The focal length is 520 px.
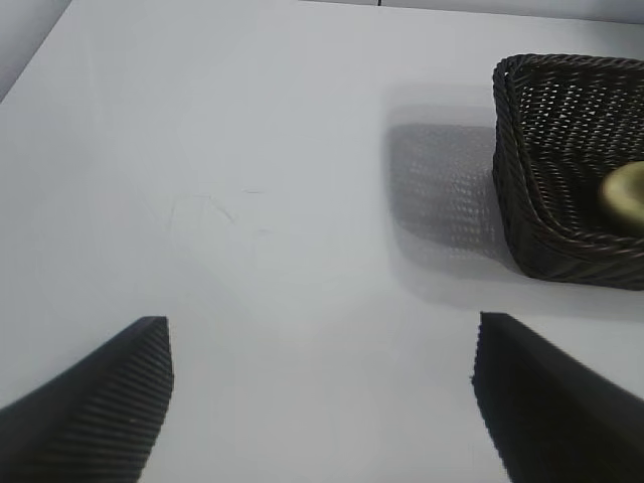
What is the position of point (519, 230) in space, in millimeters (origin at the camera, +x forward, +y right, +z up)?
(393, 144, -1)

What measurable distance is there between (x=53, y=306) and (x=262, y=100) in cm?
28.1

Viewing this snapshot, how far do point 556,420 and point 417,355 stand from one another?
0.948 ft

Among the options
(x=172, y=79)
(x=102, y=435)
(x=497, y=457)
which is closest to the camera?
(x=102, y=435)

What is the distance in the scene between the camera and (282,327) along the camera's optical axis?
1.239ft

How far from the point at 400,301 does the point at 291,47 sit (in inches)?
13.53

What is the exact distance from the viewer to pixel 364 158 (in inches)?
19.45

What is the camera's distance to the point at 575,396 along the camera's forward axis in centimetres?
8.4

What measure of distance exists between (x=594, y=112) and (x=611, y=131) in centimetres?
2.9

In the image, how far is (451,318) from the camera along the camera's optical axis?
39.2 centimetres

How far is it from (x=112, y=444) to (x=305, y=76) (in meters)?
0.516

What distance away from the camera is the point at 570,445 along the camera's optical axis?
85 mm

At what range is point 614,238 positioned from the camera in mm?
341

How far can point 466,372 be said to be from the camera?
0.366m

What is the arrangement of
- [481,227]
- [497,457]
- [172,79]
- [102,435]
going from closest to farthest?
[102,435] < [497,457] < [481,227] < [172,79]

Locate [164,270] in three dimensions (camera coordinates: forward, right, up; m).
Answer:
(0.400, -0.125, -0.032)

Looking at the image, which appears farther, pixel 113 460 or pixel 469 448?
pixel 469 448

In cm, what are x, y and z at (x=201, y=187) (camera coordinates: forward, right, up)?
(45.6, -11.1, 3.6)

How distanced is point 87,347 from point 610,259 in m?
0.355

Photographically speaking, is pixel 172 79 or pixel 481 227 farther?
pixel 172 79

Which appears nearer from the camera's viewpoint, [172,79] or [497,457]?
[497,457]

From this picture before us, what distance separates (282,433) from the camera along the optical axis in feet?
1.087

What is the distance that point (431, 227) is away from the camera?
447 mm
